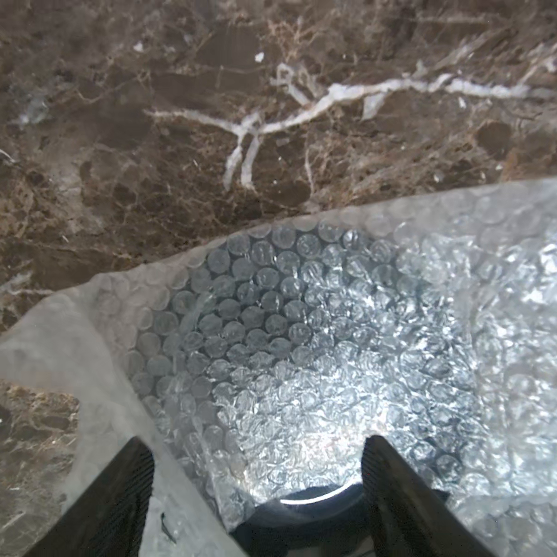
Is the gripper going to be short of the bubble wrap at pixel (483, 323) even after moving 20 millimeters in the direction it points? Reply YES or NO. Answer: YES
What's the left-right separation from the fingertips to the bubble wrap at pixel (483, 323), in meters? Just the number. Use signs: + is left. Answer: -0.09
